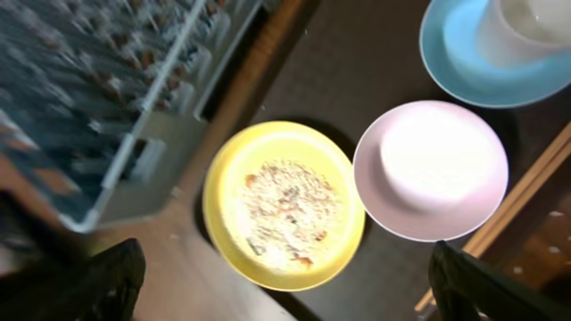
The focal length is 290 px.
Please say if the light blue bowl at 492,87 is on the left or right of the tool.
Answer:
right
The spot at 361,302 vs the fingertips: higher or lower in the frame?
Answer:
lower
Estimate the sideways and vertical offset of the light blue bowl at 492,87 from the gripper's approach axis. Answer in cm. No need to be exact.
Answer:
19 right; 2 up
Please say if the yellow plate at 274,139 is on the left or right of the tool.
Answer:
left
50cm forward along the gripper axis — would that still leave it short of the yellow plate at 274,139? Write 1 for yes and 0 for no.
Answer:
0
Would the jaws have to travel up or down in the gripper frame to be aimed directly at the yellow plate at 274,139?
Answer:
down
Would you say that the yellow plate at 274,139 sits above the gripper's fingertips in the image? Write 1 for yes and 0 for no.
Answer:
1
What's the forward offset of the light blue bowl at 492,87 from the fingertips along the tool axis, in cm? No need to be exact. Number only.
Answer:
19
